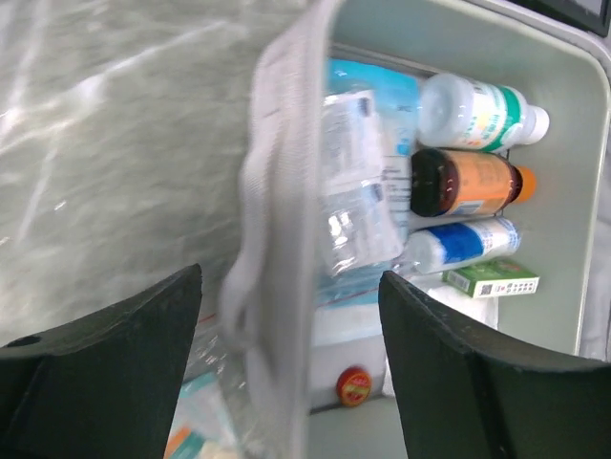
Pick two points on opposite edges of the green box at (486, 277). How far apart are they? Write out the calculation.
Physical size ≈ 6.9 cm
Endpoints: (445, 281), (535, 274)
Size in pixels = sqrt((535 - 445)^2 + (281 - 274)^2) = 90 px
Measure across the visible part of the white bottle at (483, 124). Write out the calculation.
Physical size ≈ 4.2 cm
Endpoints: (481, 149), (487, 84)
Size in pixels = sqrt((487 - 481)^2 + (149 - 84)^2) = 65 px
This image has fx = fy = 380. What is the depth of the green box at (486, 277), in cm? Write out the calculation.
Distance from the camera = focal length * physical size / size in pixels = 380 * 6.9 / 90 = 29.1 cm
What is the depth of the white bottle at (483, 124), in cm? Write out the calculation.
Distance from the camera = focal length * physical size / size in pixels = 380 * 4.2 / 65 = 24.6 cm
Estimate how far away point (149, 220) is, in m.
0.20
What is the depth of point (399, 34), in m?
0.21
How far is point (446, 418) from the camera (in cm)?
7.9
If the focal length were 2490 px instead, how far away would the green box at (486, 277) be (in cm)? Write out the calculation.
Distance from the camera = focal length * physical size / size in pixels = 2490 * 6.9 / 90 = 190.9 cm
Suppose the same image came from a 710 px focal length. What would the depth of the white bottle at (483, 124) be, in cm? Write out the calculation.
Distance from the camera = focal length * physical size / size in pixels = 710 * 4.2 / 65 = 45.9 cm
